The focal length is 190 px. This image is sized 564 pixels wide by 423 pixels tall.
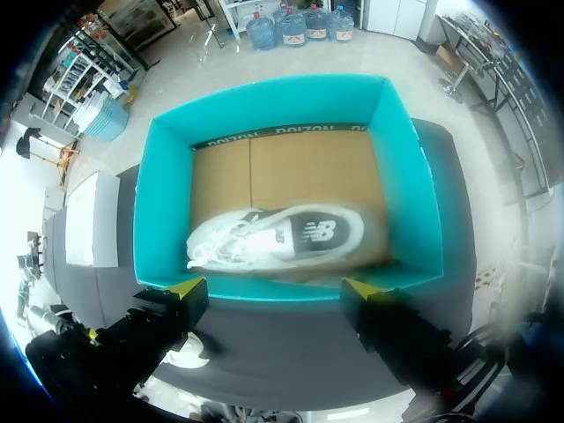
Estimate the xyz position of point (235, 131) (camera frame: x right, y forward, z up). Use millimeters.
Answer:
(-82, 343, 164)

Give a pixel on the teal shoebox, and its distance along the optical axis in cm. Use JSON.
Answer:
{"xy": [405, 194], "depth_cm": 22.6}

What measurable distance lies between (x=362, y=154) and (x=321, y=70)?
58.46 inches

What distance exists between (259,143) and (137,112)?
2.578m

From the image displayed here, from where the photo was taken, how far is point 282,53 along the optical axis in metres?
1.370

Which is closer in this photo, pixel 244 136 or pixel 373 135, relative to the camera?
pixel 373 135

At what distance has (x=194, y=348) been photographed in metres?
0.289

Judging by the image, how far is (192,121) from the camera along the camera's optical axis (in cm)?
28.6

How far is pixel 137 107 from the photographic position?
172.6 cm

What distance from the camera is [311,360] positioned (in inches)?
11.26

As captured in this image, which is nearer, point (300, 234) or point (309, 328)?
point (300, 234)

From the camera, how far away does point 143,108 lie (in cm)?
167.5

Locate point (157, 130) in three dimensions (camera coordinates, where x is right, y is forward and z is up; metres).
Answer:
(-0.213, 0.260, 0.148)

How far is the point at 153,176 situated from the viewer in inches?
10.25

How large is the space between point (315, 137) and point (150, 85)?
9.732ft

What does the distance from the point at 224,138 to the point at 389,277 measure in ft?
1.269

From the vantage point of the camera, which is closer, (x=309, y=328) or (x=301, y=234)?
(x=301, y=234)

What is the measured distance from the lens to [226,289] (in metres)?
0.206
